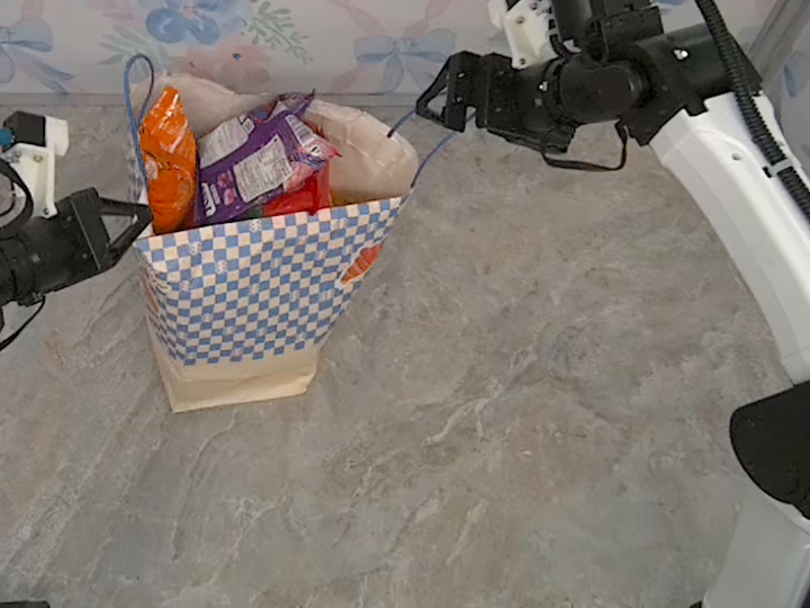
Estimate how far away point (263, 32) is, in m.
1.180
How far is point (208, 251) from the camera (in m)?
0.763
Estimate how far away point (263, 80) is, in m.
1.254
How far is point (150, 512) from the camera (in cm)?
86.3
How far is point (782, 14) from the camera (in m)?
1.126
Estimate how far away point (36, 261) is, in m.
0.647
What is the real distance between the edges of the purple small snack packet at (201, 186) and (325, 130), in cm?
14.0
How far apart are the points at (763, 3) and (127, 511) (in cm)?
103.2
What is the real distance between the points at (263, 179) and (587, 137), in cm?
59.2
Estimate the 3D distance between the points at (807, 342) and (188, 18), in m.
0.863
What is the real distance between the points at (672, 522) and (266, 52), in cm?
76.6
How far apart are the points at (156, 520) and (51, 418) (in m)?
0.168
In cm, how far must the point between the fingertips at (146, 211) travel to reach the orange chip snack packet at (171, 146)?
10.0
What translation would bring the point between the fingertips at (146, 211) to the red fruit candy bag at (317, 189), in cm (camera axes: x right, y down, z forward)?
15.6, -1.9, 3.8
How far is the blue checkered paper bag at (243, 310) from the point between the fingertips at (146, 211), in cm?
13.8
